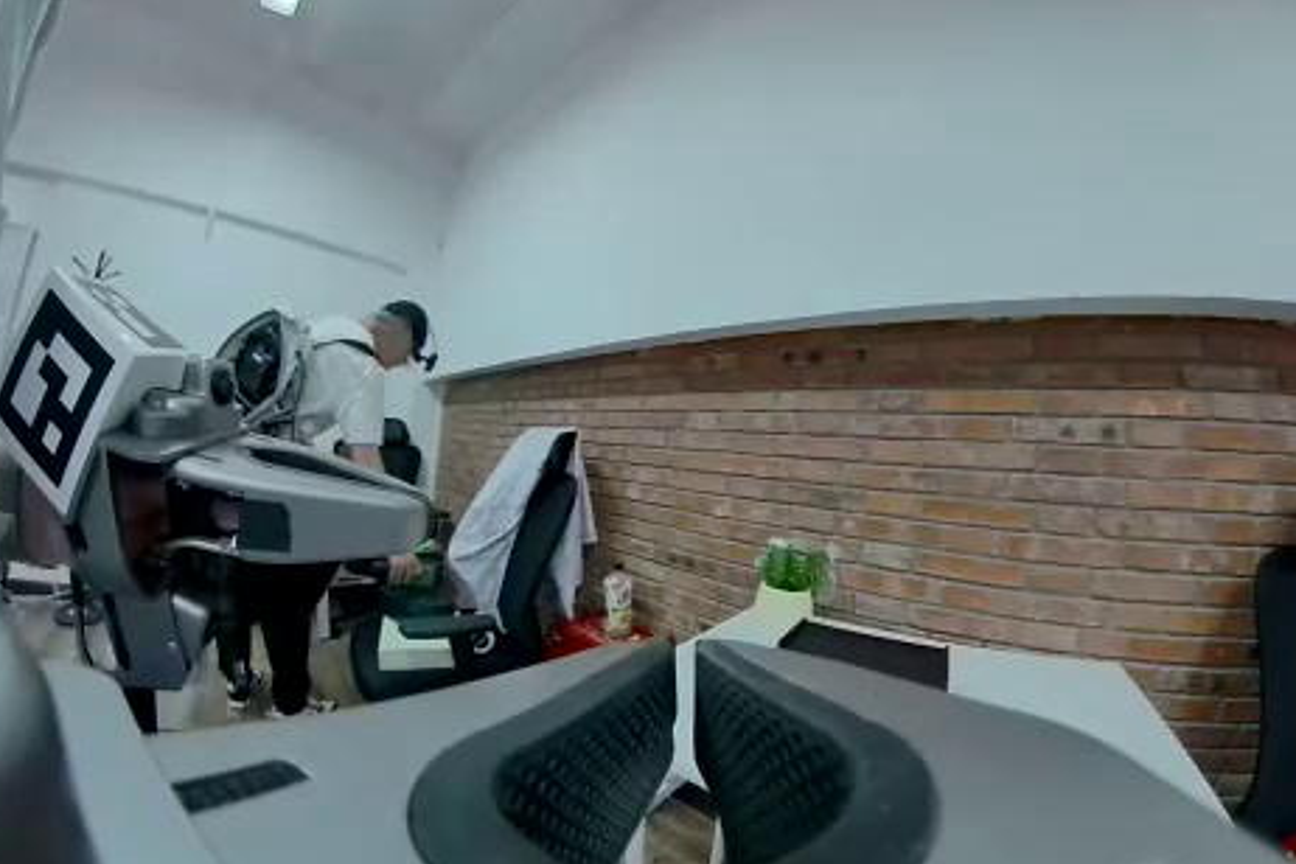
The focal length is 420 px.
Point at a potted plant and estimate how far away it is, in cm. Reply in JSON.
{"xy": [792, 570], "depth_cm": 90.0}
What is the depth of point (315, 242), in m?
1.984
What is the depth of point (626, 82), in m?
1.517
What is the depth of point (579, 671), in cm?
9.0
